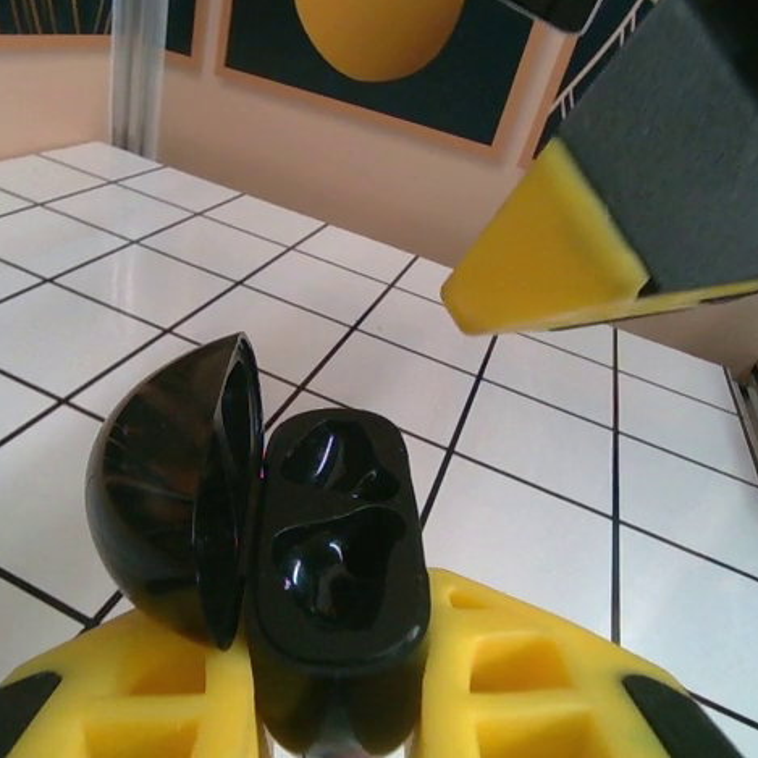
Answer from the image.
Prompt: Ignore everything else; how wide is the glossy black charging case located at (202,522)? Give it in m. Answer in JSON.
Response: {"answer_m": 0.044}

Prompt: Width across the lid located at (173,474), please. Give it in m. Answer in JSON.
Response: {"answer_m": 0.020}

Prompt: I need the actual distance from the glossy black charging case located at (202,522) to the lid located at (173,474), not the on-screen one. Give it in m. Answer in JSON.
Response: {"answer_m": 0.006}

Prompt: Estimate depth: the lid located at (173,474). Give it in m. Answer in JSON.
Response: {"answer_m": 0.065}

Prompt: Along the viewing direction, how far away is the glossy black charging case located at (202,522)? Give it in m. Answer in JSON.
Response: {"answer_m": 0.063}

